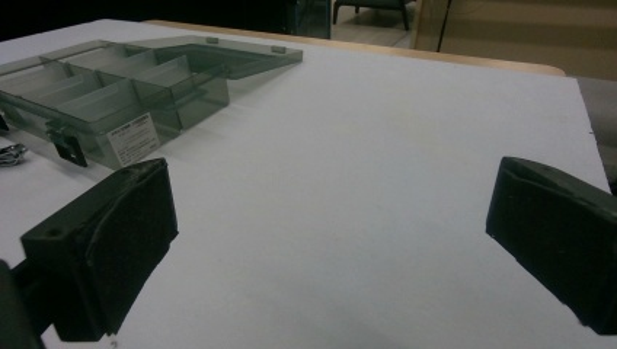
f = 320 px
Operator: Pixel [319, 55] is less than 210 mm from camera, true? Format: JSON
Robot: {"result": false}
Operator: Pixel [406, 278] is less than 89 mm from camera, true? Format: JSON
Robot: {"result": false}
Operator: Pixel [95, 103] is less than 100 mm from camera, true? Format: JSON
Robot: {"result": false}
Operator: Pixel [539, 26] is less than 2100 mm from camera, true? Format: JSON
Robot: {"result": true}
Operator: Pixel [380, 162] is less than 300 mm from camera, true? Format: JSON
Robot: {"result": true}
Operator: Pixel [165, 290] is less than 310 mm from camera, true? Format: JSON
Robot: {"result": true}
